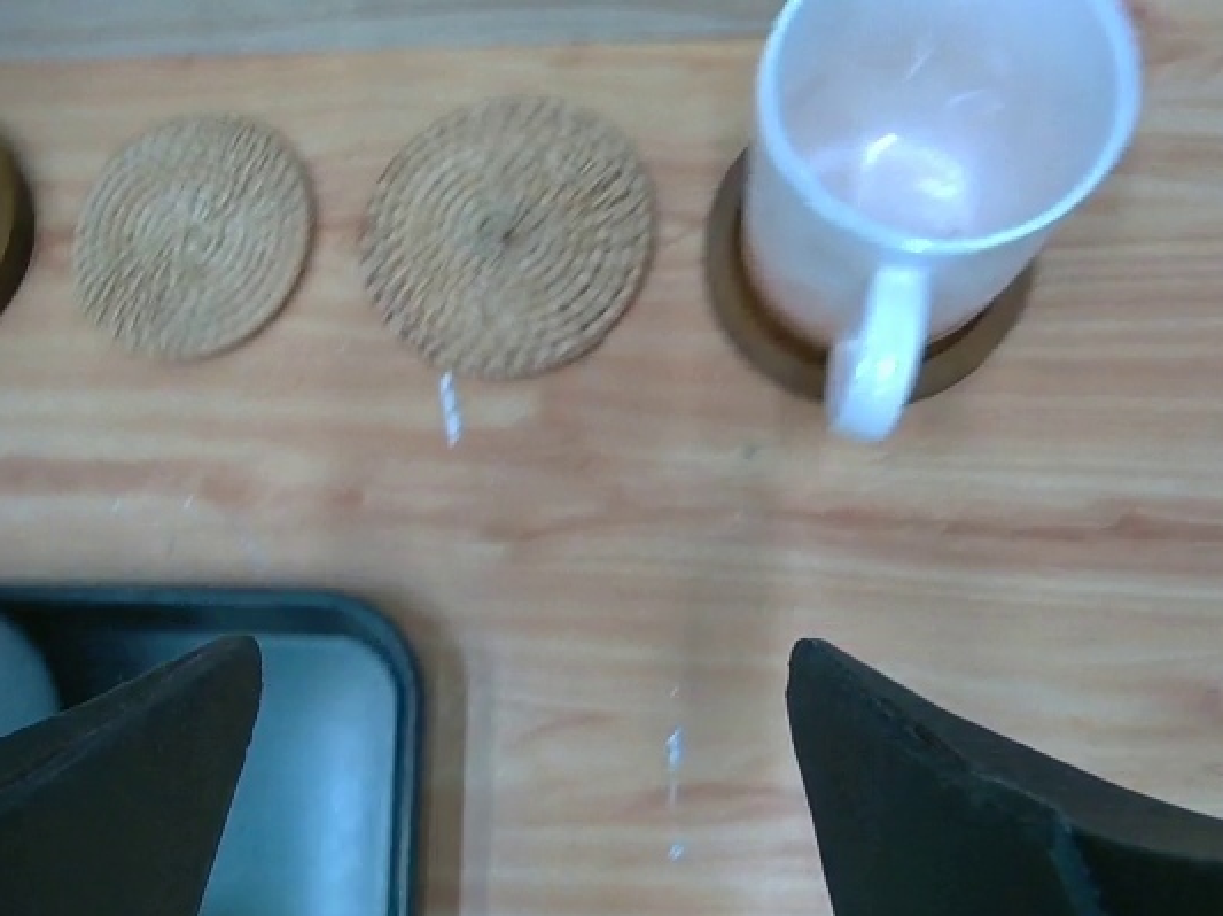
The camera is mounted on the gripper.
The real width of the tan woven coaster at x=510, y=219 is roughly 4 inches.
Of the tan woven coaster at x=510, y=219 and the pale pink cup, the more distant from the viewpoint is the tan woven coaster.
